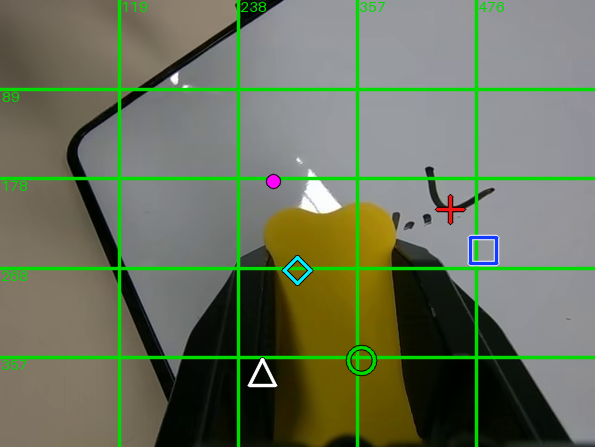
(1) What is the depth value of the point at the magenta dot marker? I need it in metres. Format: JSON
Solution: {"estimate_m": 0.132}
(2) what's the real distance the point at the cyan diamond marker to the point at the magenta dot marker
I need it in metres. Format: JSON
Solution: {"estimate_m": 0.050}
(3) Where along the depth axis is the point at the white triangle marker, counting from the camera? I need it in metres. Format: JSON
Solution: {"estimate_m": 0.063}
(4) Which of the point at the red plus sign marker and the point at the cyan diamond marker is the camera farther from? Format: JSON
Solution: {"estimate": "point at the red plus sign marker"}
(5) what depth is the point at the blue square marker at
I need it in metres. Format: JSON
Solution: {"estimate_m": 0.110}
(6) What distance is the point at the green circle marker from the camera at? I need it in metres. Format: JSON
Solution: {"estimate_m": 0.082}
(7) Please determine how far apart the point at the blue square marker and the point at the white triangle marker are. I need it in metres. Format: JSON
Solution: {"estimate_m": 0.080}
